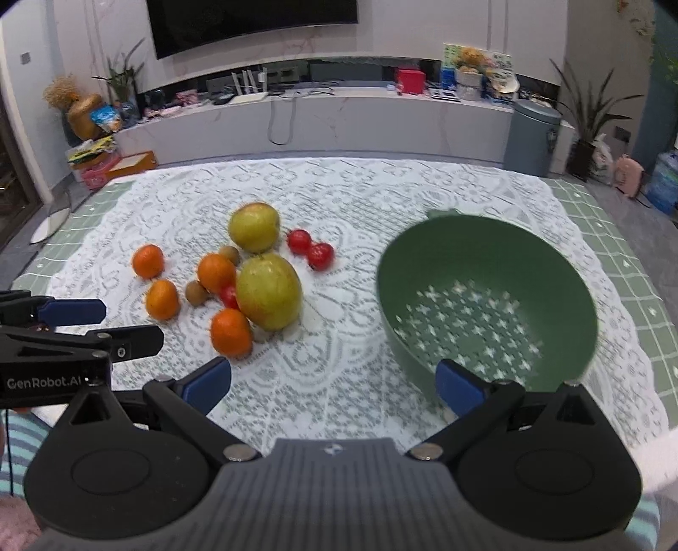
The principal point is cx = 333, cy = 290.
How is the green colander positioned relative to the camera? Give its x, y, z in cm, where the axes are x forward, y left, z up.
(32.9, -15.5, -0.7)
